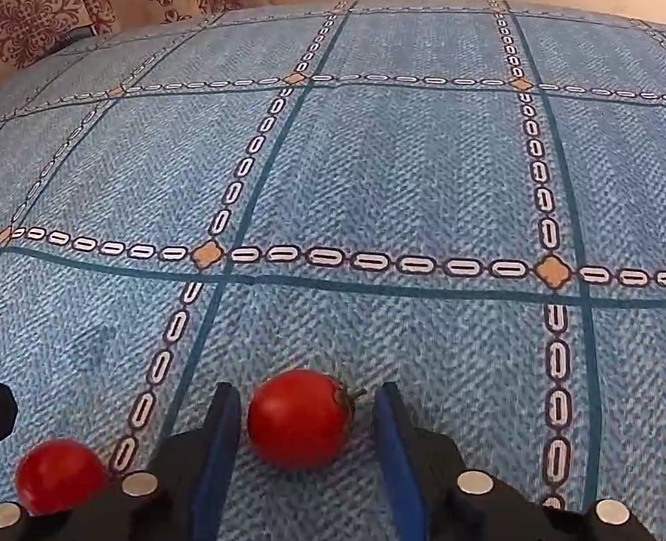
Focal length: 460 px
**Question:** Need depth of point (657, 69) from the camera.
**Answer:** About 21.8 cm

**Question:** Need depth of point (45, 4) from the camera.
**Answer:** About 41.1 cm

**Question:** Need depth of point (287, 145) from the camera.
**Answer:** About 20.6 cm

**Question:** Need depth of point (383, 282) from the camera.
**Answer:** About 15.3 cm

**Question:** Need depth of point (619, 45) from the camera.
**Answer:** About 24.4 cm

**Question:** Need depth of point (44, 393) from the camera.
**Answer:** About 14.2 cm

